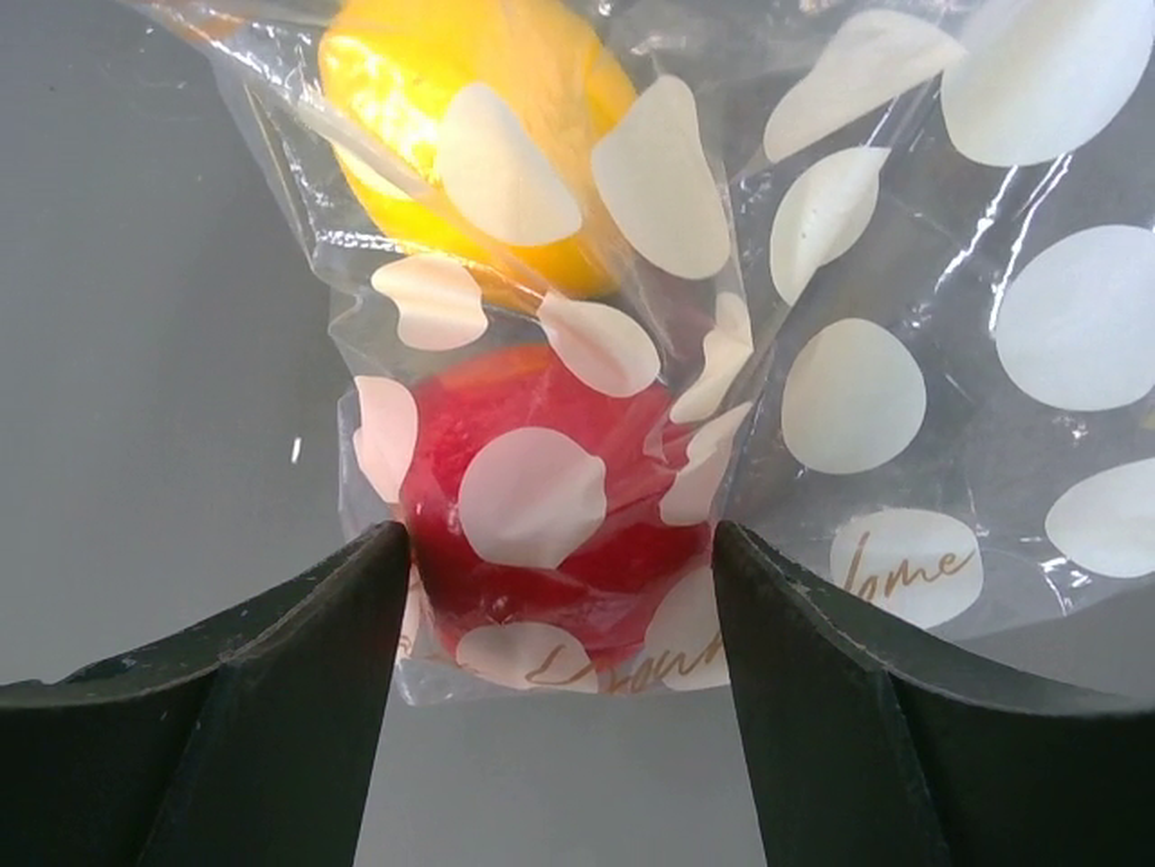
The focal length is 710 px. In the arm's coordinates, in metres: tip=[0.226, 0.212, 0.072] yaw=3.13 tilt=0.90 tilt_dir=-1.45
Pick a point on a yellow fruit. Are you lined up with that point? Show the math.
Yellow fruit: at (452, 91)
Spot straight below the gripper: (559, 535)
Offset right in the picture ≈ -0.019 m
Offset up in the picture ≈ 0.088 m
Picture right, in the arm's axes = (cos(yaw), sin(yaw)) = (cos(3.13), sin(3.13)) = (-1.000, 0.012)
Picture up, in the arm's axes = (-sin(yaw), cos(yaw)) = (-0.012, -1.000)
Move = offset right · picture right + offset up · picture up = -0.019 · (-1.000, 0.012) + 0.088 · (-0.012, -1.000) = (0.018, -0.088) m
Goal = tip + move = (0.226, 0.212) + (0.018, -0.088) = (0.244, 0.124) m
Length of the move = √(0.018² + (-0.088)²) = 0.090 m
Lined up (within 0.02 m)? 0.090 ≥ 0.02, so no
